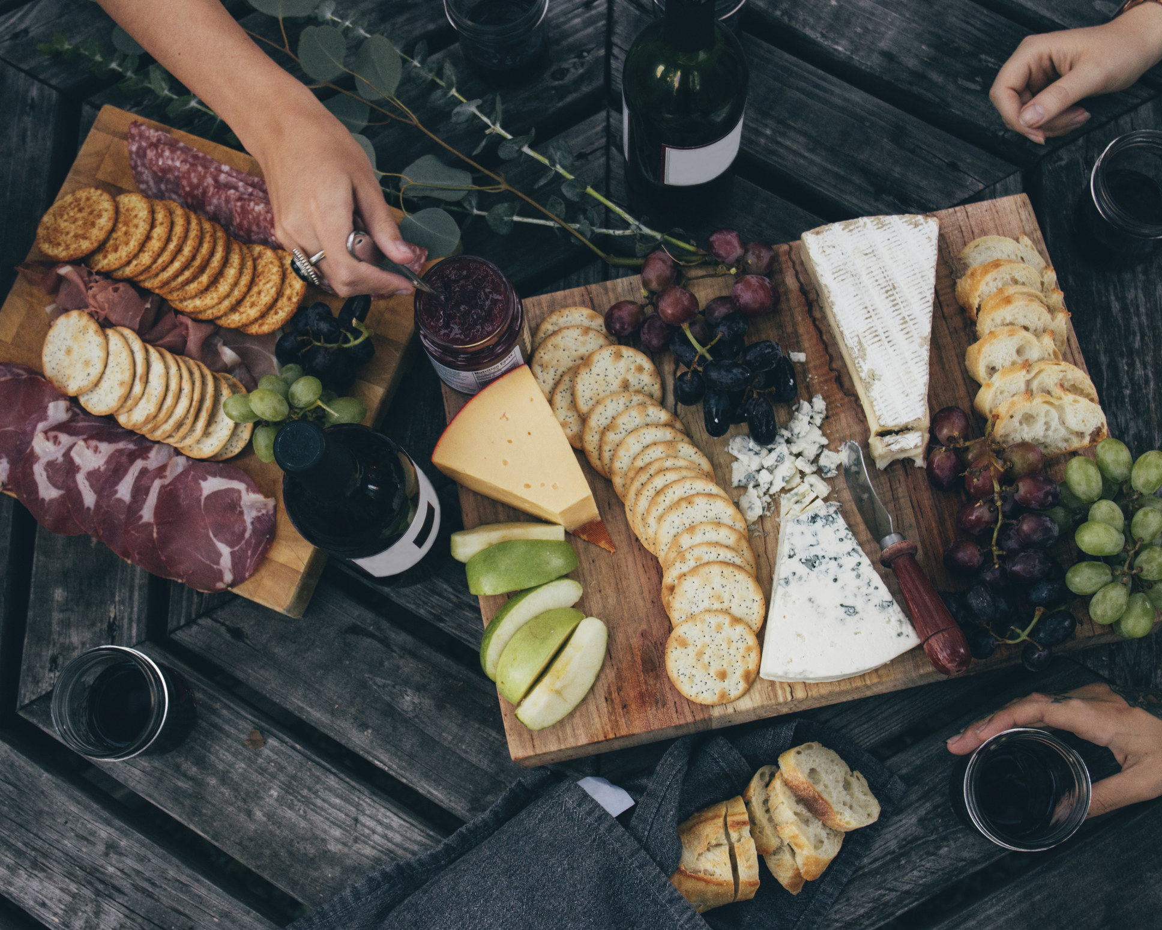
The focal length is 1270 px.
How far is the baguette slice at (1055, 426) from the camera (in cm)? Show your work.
Edges: (989, 434), (1105, 416)
True size ≈ 7.4 cm
Apparent size = √((1105 - 989)² + (434 - 416)²) = 117 px
Distance from the camera = focal length · true size / apparent size = 1270 · 7.4 / 117 = 80.3 cm
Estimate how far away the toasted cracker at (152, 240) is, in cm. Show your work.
Edges: (163, 201), (124, 278)
True size ≈ 5.7 cm
Apparent size = √((163 - 124)² + (278 - 201)²) = 86 px
Distance from the camera = focal length · true size / apparent size = 1270 · 5.7 / 86 = 84.2 cm
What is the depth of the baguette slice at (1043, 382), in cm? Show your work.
Edges: (973, 405), (1094, 386)
True size ≈ 7.7 cm
Apparent size = √((1094 - 973)² + (405 - 386)²) = 122 px
Distance from the camera = focal length · true size / apparent size = 1270 · 7.7 / 122 = 80.2 cm
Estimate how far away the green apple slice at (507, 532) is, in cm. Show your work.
Edges: (451, 554), (563, 527)
True size ≈ 7.6 cm
Apparent size = √((563 - 451)² + (554 - 527)²) = 115 px
Distance from the camera = focal length · true size / apparent size = 1270 · 7.6 / 115 = 83.9 cm
